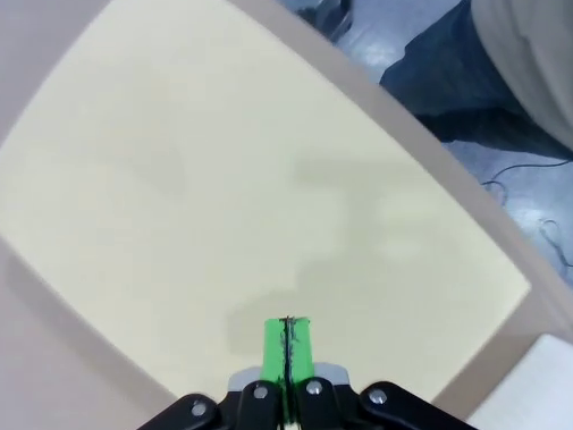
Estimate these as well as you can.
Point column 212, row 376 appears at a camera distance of 27.7 cm.
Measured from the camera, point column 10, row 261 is 40.0 cm away.
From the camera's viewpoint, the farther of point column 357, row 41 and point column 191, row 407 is point column 357, row 41.
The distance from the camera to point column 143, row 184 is 27.7 cm.
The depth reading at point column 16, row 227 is 28.0 cm.
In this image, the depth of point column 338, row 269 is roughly 26.8 cm.
